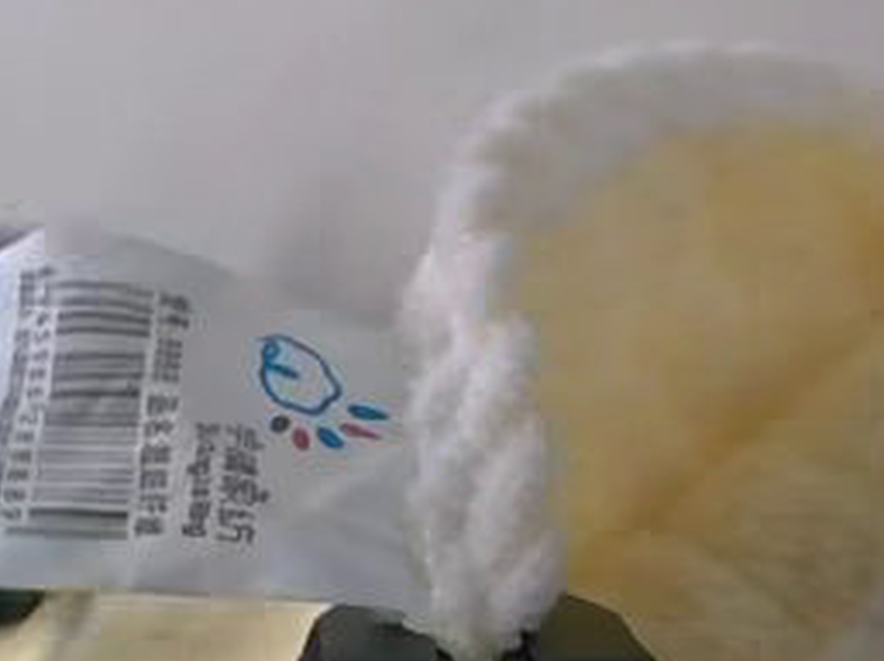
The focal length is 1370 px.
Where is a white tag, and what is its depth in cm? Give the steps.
Position in the image: (156, 425)
Edges: (163, 589), (187, 259)
Apparent size = sqrt((187 - 163)**2 + (589 - 259)**2) = 331 px
Real size ~ 3.4 cm
Depth = focal length * real size / apparent size = 1370 * 3.4 / 331 = 14.1 cm
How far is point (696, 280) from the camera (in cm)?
12.9
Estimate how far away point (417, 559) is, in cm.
9.4
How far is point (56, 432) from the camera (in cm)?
13.3
